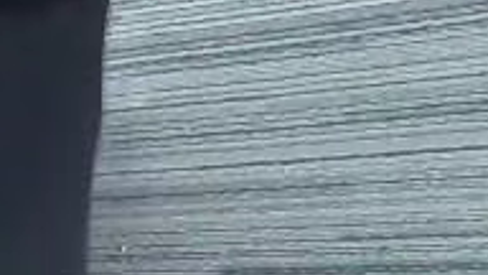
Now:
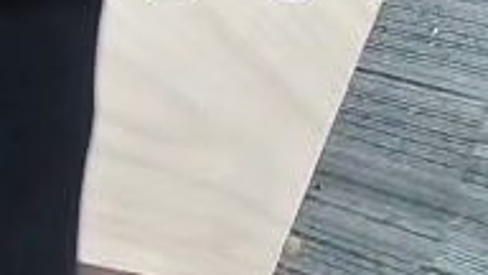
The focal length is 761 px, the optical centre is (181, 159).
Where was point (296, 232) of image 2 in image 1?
out of view
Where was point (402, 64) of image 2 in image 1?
out of view
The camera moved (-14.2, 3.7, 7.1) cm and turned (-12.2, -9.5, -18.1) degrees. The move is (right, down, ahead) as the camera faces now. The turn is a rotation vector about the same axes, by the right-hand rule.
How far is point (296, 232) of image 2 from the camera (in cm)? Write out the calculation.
Match in image 1: out of view, so can't triangulate
Estimated depth ≈ 62.7 cm
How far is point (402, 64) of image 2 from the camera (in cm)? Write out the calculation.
Match in image 1: out of view, so can't triangulate
Estimated depth ≈ 62.1 cm
